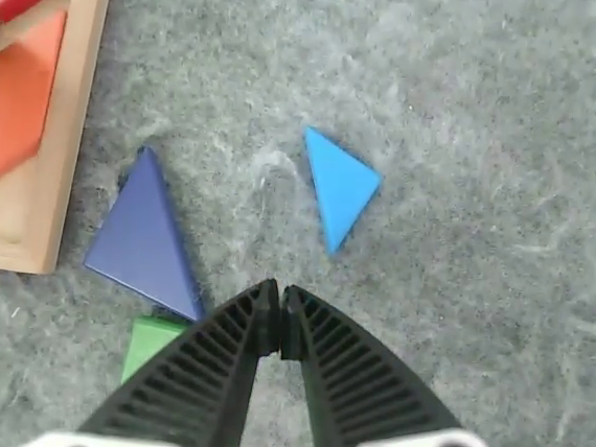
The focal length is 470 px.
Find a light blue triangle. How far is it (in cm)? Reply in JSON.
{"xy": [339, 185], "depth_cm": 17.5}
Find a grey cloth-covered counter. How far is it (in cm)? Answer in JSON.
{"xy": [494, 96], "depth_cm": 18.9}
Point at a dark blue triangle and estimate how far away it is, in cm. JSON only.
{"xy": [143, 237], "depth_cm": 16.9}
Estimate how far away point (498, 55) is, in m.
0.190
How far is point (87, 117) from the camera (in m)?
0.179
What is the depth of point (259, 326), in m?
0.115
